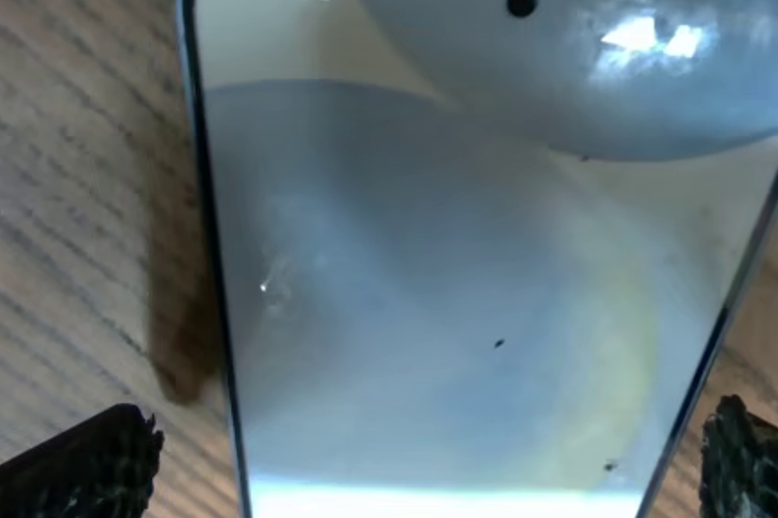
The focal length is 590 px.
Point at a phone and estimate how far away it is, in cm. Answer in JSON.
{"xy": [502, 122], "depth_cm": 7.8}
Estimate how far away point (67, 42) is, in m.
0.076
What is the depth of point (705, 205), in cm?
8.7
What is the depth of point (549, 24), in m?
0.072
